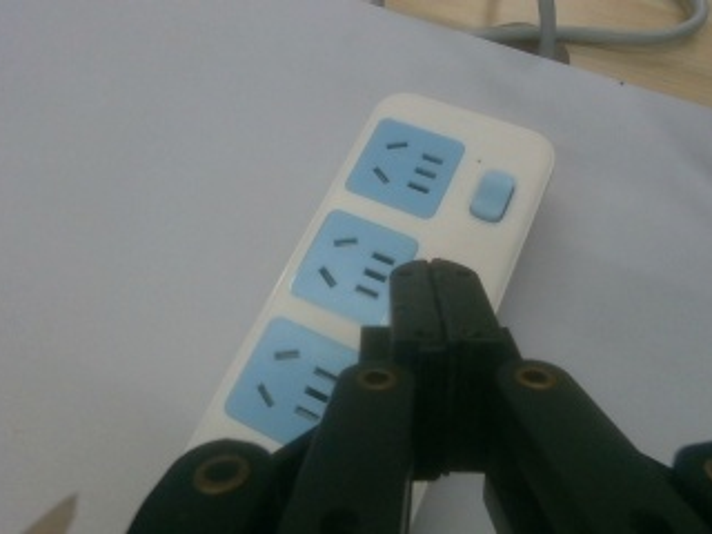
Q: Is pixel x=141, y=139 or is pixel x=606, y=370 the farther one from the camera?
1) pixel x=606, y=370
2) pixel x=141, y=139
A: 2
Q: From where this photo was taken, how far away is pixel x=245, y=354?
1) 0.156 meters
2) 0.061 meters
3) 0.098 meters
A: 1
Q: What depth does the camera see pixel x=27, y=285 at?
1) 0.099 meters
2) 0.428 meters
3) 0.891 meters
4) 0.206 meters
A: 4
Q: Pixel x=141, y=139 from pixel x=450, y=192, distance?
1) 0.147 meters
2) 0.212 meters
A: 1
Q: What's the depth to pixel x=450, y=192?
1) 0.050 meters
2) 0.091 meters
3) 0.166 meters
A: 3
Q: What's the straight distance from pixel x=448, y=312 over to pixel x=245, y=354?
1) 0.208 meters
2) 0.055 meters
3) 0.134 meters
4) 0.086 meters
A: 4
